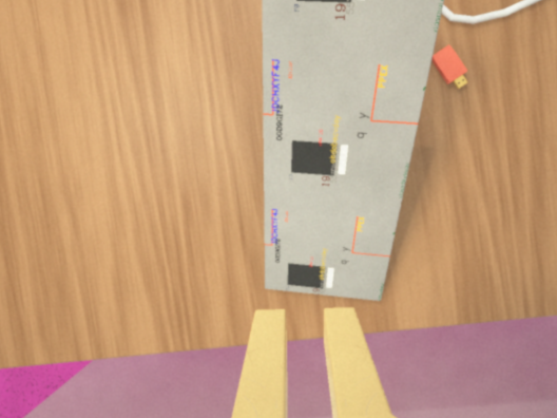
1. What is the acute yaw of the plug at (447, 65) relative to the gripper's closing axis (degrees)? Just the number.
58
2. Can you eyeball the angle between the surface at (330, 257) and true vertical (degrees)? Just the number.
63
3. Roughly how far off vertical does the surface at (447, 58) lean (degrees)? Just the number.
90
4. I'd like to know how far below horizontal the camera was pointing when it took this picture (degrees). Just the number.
81
